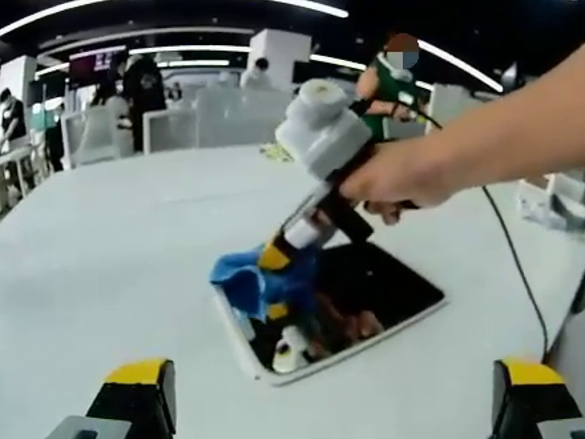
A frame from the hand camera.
Tell which is farther away: the spot at (x=239, y=43) or the spot at (x=374, y=311). Use a full sentence.
Answer: Between the spot at (x=374, y=311) and the spot at (x=239, y=43), the one that lies farther from the camera is the spot at (x=239, y=43).
I'd like the distance from the camera to the white table located at (x=99, y=260). Use a full sentence.
Answer: The white table located at (x=99, y=260) sits 0.334 m from the camera.
the spot at (x=531, y=194) vs the blue cleaning cloth located at (x=247, y=280), which is further away
Use a full sentence.
Answer: Of the spot at (x=531, y=194) and the blue cleaning cloth located at (x=247, y=280), the camera is farther from the spot at (x=531, y=194).
Camera distance of the spot at (x=237, y=303)? Use a full sentence.
Answer: Looking through the camera, the spot at (x=237, y=303) is about 0.277 m away.
What depth does the camera see the spot at (x=180, y=311) at? Use a full sentence.
Answer: The photo places the spot at (x=180, y=311) at a depth of 0.264 m.
What's the depth of the spot at (x=186, y=111) in this frame? Use a full sentence.
Answer: From the lens, the spot at (x=186, y=111) is about 1.716 m away.
